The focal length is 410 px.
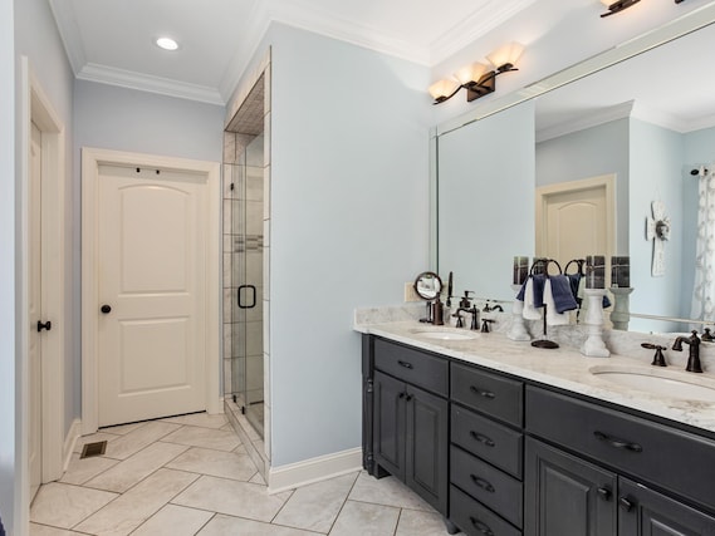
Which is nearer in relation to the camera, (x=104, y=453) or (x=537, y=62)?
(x=537, y=62)

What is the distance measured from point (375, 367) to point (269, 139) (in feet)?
4.69

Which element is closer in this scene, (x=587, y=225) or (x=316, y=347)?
(x=587, y=225)

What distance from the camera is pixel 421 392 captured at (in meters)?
2.01

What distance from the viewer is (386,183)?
261 cm

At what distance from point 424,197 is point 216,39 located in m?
1.67

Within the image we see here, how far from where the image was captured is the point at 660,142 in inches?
64.5

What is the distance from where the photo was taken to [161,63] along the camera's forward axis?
9.49ft

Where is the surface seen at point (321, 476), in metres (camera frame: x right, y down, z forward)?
(-0.21, 1.21, 2.37)

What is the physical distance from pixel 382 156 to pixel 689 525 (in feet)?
7.17

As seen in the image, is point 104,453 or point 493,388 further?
point 104,453

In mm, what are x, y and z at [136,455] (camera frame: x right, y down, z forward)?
(-1460, 1236, 2697)

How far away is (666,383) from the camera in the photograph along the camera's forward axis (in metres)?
1.45

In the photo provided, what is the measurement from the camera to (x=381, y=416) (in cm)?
235

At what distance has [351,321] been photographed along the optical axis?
249cm

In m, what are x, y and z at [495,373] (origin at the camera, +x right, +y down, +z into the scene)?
(0.55, 0.42, 1.62)

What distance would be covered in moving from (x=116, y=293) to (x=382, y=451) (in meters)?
2.34

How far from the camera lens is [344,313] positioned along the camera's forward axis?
2467mm

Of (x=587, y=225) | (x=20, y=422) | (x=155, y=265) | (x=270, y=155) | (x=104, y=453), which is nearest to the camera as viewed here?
(x=20, y=422)

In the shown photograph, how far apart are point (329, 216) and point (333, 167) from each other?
29 centimetres

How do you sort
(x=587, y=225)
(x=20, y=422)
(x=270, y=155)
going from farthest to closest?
1. (x=270, y=155)
2. (x=587, y=225)
3. (x=20, y=422)

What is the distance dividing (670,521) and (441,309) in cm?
158

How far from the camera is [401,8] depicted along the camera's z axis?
228cm
